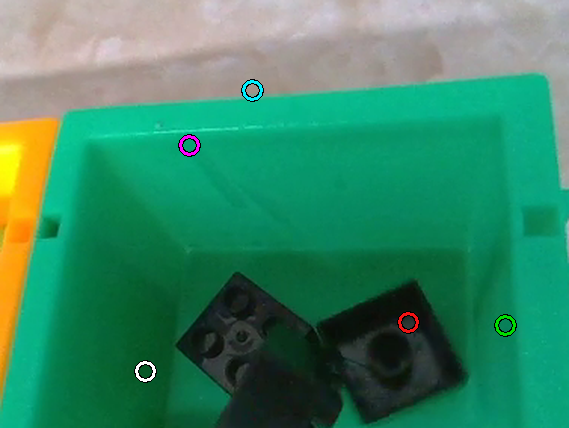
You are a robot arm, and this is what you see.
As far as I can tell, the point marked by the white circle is 179 mm from the camera.
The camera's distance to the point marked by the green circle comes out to 130 mm.
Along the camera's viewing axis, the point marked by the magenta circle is 154 mm out.
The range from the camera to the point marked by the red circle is 171 mm.
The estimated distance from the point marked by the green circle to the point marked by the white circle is 105 mm.
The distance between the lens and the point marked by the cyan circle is 250 mm.
